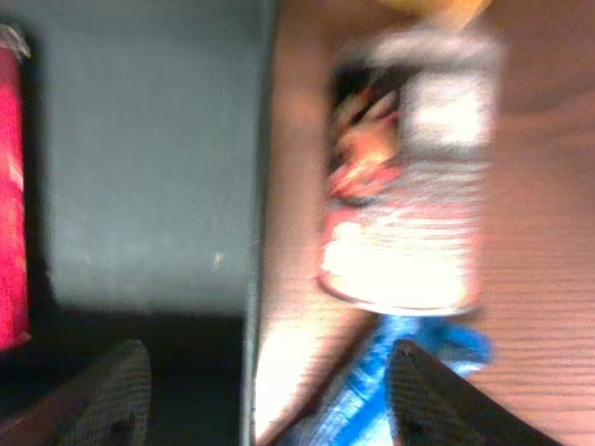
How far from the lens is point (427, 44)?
0.487 feet

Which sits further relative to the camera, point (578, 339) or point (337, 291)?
point (578, 339)

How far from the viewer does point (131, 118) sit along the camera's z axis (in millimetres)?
205

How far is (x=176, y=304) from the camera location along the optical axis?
222mm

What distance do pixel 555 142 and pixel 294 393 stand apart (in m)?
0.192

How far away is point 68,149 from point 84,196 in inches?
0.98

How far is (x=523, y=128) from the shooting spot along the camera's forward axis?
0.741ft

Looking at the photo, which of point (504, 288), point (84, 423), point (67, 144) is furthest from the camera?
point (504, 288)

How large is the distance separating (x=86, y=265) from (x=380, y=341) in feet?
0.510

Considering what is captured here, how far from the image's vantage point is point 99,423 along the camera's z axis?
72 mm

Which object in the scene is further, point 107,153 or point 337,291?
point 107,153

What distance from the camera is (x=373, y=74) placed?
0.159 metres

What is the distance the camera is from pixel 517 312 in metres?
0.241

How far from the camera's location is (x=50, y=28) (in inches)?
7.67

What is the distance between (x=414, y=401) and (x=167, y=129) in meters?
0.173

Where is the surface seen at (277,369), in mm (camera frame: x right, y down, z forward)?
(-12, 81, 234)

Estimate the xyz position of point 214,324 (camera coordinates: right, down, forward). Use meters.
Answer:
(-0.045, 0.054, 0.226)

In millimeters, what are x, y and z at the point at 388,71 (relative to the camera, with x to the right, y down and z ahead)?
(32, -55, 154)

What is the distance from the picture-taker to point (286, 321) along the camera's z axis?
23.0 centimetres

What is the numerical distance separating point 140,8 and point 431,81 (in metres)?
0.143

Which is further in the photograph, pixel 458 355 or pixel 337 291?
pixel 458 355

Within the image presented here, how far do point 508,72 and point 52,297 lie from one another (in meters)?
0.263

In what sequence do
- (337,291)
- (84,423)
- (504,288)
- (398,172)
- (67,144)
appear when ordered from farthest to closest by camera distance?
(504,288) > (67,144) > (337,291) > (398,172) > (84,423)
